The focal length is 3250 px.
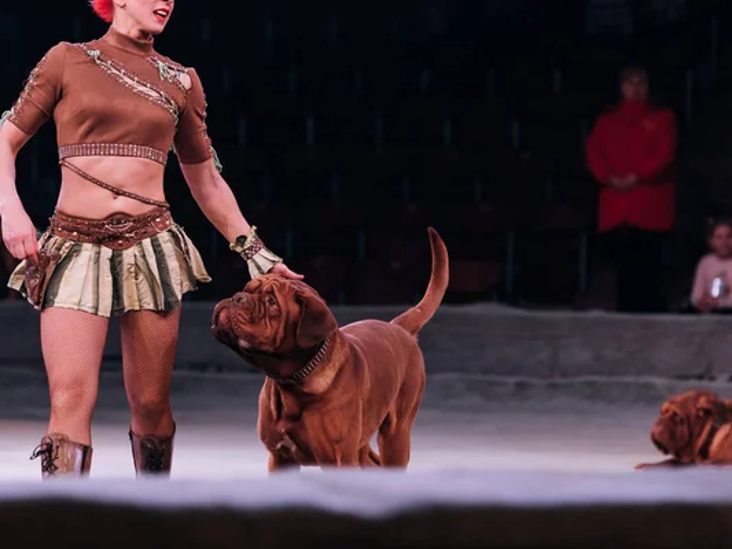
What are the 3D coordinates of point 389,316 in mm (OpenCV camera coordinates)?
(127, 228, 17692)

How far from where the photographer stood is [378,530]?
6.98 ft

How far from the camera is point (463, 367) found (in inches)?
701

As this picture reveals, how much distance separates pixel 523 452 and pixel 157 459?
4.90 meters

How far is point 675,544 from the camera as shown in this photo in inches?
85.4

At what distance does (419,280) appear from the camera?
68.7ft

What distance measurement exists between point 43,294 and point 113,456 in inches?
179

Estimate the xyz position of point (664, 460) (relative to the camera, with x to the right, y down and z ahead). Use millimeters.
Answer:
(1094, 683, 11940)

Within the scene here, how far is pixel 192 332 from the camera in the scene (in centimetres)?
1813

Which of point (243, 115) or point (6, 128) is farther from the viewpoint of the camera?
point (243, 115)

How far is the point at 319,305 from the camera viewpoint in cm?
834

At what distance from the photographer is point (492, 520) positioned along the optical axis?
83.8 inches

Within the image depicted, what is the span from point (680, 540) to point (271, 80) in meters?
21.2

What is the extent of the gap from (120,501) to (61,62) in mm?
5783

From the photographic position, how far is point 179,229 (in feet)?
27.0

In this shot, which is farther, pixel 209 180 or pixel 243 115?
pixel 243 115

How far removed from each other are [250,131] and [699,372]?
6.60 m

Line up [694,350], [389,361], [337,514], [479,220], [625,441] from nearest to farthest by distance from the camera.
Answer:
[337,514]
[389,361]
[625,441]
[694,350]
[479,220]

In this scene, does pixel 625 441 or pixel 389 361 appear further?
pixel 625 441

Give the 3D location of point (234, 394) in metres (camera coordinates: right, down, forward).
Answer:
(-0.73, 0.66, 17.98)

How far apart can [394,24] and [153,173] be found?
15568 millimetres

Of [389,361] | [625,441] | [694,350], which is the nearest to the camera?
[389,361]

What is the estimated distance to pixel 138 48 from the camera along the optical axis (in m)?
8.05
